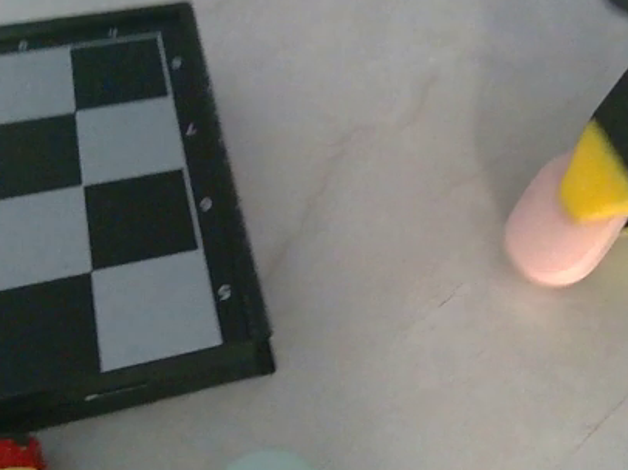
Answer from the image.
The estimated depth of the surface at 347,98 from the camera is thirteen inches.
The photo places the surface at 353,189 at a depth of twelve inches.
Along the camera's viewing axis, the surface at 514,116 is thirteen inches out.
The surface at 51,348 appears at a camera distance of eight inches.
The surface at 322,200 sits twelve inches from the camera.
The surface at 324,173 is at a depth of twelve inches.
